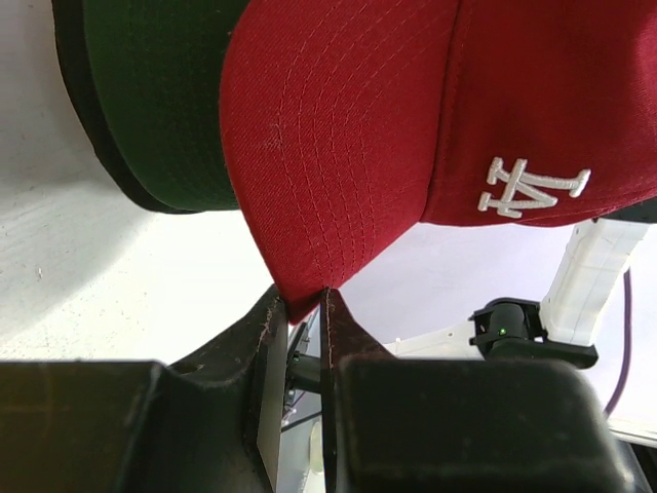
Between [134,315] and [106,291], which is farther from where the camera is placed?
[134,315]

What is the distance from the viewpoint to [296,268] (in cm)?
12.7

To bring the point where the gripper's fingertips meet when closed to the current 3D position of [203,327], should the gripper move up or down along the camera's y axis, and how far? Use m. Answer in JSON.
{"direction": "down", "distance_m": 0.055}

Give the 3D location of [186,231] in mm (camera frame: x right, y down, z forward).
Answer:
(-108, -15, 324)

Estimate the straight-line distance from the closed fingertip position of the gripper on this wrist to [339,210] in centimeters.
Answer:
3.9

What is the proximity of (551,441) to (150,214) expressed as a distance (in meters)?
0.282

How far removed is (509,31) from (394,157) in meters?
0.049

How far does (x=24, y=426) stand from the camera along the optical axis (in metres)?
0.032

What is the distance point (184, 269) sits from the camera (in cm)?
32.8

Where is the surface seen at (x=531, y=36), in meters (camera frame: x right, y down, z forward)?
(0.062, -0.063, 0.118)

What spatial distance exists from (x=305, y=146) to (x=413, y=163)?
4.6 cm

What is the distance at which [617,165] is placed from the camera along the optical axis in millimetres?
136

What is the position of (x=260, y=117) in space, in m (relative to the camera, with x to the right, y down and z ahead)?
(-0.015, -0.034, 0.103)

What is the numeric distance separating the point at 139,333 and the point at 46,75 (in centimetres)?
16.8

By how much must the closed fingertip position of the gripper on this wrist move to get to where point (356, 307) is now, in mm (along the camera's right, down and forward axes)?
(93, 122, 834)

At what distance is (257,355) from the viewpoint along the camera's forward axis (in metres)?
0.084

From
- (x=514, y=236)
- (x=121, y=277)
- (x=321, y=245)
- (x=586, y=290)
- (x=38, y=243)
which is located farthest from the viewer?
(x=514, y=236)

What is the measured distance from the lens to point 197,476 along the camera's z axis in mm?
51

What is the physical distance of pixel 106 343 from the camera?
0.816ft

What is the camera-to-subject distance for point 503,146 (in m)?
0.141

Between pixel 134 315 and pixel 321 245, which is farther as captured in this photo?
pixel 134 315

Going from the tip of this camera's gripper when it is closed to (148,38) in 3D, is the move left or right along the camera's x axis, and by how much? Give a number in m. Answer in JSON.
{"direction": "left", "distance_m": 0.058}

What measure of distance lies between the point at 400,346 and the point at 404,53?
0.554 meters

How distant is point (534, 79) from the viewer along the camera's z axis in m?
0.125

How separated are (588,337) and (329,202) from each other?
515 millimetres

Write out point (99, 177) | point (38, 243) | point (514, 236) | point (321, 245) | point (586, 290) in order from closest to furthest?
point (321, 245) → point (38, 243) → point (99, 177) → point (586, 290) → point (514, 236)
